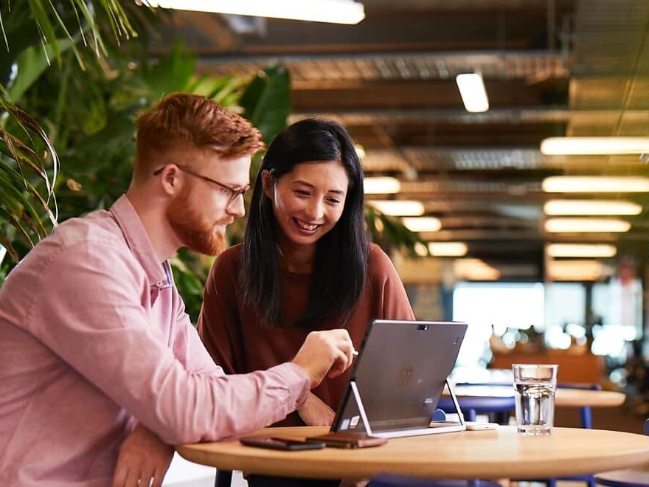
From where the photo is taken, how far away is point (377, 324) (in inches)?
59.3

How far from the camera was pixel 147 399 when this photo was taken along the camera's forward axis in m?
1.40

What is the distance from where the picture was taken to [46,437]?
4.86ft

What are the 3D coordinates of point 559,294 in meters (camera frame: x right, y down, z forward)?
(5.99, 1.29, 25.30)

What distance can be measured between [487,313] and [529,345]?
11.5 m

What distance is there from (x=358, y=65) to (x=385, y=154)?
16.0 feet

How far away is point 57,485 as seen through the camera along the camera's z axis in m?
1.47

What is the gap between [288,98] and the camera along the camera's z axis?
4974 millimetres

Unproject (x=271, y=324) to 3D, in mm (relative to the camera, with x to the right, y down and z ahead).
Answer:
(-117, 177, 2160)

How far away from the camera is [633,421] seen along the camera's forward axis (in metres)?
12.2

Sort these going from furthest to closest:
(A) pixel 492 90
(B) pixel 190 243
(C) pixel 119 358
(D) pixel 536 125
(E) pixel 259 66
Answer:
1. (D) pixel 536 125
2. (A) pixel 492 90
3. (E) pixel 259 66
4. (B) pixel 190 243
5. (C) pixel 119 358

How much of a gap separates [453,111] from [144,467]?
9.29 metres

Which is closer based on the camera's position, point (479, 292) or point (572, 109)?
point (572, 109)

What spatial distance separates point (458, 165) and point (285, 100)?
961 cm

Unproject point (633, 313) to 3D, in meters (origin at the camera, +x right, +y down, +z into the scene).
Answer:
(6.09, 1.39, 19.62)

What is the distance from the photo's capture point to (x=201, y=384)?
1440mm

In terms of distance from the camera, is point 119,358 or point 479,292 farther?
point 479,292

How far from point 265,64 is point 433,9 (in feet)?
5.17

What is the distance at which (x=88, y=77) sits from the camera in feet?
15.1

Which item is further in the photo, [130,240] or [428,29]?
[428,29]

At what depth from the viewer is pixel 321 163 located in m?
2.13

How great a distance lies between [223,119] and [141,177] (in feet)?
0.55

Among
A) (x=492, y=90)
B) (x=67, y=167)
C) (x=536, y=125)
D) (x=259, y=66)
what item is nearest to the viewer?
(x=67, y=167)
